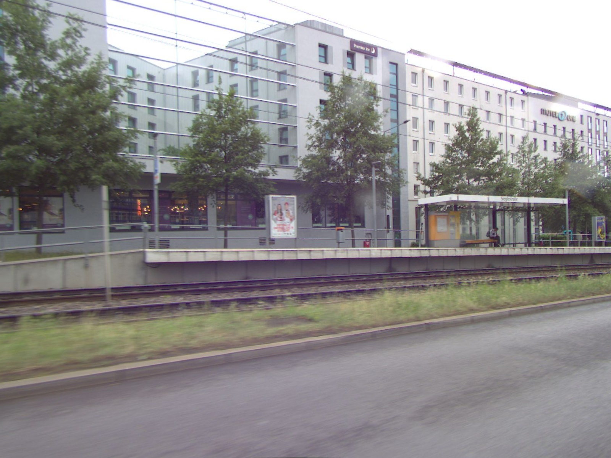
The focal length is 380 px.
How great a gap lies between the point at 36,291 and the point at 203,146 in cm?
1783

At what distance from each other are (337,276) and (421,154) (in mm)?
36830

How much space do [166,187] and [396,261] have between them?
76.8ft

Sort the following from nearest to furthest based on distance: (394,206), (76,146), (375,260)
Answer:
(375,260)
(76,146)
(394,206)

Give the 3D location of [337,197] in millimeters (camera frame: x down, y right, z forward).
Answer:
(-2528, 2688, 31905)

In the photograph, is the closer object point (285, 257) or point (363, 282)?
point (363, 282)

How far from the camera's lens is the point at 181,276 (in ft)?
43.4

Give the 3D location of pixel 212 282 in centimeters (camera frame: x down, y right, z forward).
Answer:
(169, -305, 1229)

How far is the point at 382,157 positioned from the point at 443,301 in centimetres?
2945

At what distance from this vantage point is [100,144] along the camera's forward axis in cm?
2457

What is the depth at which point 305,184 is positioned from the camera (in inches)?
1383

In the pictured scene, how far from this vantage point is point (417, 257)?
18.9 metres

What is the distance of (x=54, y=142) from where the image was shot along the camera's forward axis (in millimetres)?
19867

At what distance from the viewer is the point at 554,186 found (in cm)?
4249

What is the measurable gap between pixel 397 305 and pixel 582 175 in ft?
175

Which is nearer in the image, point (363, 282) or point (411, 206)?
point (363, 282)

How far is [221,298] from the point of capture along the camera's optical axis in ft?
29.0

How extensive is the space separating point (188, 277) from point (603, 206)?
52604mm

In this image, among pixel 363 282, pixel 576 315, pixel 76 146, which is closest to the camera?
pixel 576 315

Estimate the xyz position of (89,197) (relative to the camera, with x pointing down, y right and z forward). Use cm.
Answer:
(-248, -1774, 3054)

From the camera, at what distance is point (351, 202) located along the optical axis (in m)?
36.0

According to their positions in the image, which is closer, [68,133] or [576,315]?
[576,315]

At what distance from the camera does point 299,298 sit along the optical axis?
977cm
